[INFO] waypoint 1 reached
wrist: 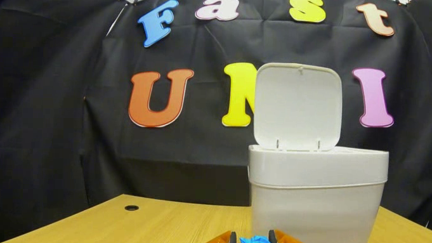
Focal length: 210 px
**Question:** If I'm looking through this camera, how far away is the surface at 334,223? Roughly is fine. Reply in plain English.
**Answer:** Somewhere near 17 centimeters.

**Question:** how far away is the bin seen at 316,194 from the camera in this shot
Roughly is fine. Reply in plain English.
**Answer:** 18 centimeters or so.

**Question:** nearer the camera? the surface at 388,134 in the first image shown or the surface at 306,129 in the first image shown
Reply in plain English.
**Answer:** The surface at 306,129 in the first image shown, it seems.

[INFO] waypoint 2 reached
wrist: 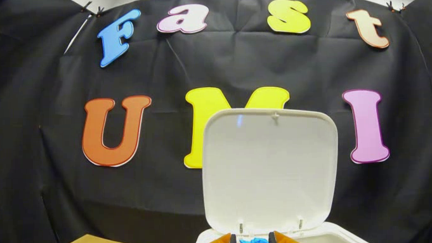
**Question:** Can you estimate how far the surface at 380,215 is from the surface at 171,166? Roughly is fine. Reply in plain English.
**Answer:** The distance is about 78 centimeters.

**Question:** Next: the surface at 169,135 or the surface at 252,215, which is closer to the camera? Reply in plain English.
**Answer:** the surface at 252,215

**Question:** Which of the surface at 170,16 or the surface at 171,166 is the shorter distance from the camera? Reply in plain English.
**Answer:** I'd say the surface at 171,166.

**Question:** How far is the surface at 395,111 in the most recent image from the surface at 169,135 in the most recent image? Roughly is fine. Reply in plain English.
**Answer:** That's roughly 85 centimeters.

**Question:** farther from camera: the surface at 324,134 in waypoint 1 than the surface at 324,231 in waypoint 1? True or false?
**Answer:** true

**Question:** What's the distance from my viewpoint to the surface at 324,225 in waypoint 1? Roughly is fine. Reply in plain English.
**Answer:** Approximately 18 centimeters.

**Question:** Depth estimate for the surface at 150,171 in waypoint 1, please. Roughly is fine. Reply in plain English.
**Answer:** Looks like 78 centimeters.

